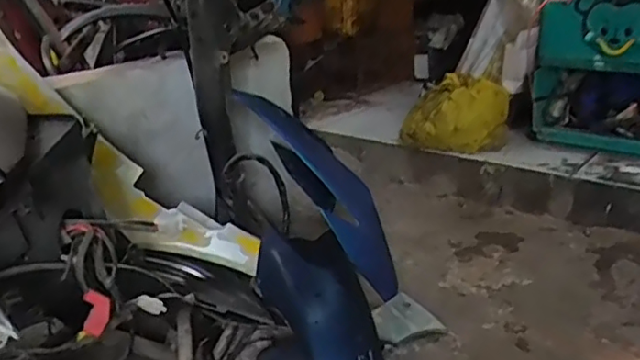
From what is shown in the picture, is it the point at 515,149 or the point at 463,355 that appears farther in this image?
the point at 515,149

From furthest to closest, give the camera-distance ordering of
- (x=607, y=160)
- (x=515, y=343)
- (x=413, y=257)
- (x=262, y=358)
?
(x=607, y=160), (x=413, y=257), (x=515, y=343), (x=262, y=358)

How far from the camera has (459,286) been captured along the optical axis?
1201 millimetres

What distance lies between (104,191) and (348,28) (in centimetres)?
155.7

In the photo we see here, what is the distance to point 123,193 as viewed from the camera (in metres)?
0.924

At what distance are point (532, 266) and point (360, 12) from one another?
135.2 centimetres

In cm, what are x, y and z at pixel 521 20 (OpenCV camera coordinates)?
(49.7, -39.3, 145.1)

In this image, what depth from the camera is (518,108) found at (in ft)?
5.053

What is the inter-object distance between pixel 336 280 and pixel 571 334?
453mm

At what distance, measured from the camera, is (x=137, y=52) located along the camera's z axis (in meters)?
1.316

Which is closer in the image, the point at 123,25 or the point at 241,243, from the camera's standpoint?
the point at 241,243

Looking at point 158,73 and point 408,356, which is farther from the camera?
point 158,73

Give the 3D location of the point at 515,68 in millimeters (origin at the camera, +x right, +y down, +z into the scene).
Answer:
(514, -293, 1543)

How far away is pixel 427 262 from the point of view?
1.323 m

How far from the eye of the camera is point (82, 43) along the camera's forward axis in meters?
1.314

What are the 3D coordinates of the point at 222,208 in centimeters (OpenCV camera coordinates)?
(-18.6, 5.5, 111.8)

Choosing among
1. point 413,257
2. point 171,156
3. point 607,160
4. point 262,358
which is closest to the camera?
point 262,358

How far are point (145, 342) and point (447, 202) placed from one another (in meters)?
0.881

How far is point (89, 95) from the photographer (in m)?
1.012

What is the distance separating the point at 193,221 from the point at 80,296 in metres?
0.324

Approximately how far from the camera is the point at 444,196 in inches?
62.12

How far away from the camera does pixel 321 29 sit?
2222mm

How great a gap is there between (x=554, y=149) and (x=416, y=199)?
15.07 inches
